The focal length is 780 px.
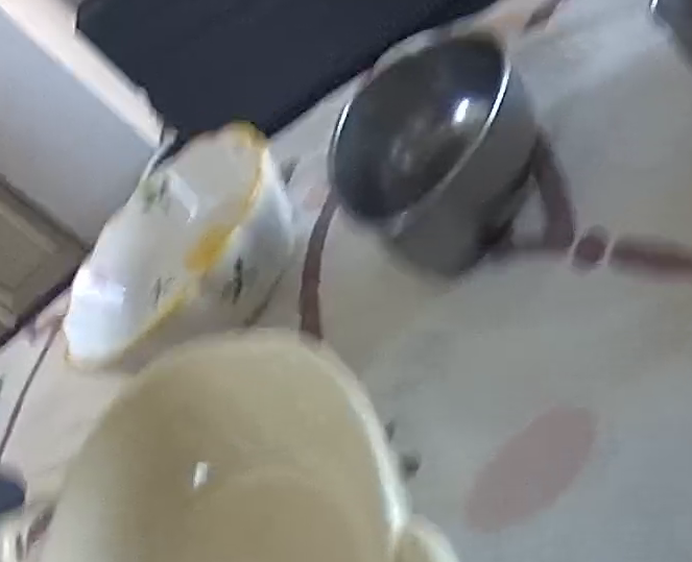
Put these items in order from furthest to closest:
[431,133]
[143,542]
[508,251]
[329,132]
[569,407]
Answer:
1. [329,132]
2. [431,133]
3. [508,251]
4. [569,407]
5. [143,542]

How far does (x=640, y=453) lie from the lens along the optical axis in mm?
199

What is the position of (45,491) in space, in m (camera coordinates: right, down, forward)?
(-0.167, 0.108, 0.393)

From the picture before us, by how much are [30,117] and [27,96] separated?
0.069 meters

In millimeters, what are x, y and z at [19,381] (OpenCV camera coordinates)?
(-227, 60, 503)

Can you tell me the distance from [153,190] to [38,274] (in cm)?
223.4

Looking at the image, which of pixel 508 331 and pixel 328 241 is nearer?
pixel 508 331

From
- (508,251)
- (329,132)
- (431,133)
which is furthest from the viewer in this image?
(329,132)

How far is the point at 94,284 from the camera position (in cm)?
42.7

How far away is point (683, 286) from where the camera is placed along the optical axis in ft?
0.732

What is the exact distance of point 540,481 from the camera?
213 mm

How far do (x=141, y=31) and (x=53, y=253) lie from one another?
71.02 inches

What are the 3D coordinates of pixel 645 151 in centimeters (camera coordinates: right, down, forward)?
(10.7, -5.1, 26.8)

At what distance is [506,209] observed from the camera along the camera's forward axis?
28.5 centimetres

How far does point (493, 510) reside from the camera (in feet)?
0.711

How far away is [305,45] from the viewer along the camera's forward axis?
811 millimetres

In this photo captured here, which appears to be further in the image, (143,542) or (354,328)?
(354,328)

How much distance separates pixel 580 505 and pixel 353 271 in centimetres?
15.7

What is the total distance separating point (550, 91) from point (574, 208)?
0.077 m

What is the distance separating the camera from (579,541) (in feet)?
0.634

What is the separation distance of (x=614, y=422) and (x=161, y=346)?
20.5cm

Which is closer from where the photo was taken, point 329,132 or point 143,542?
point 143,542

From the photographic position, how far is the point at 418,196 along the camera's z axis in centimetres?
32.4
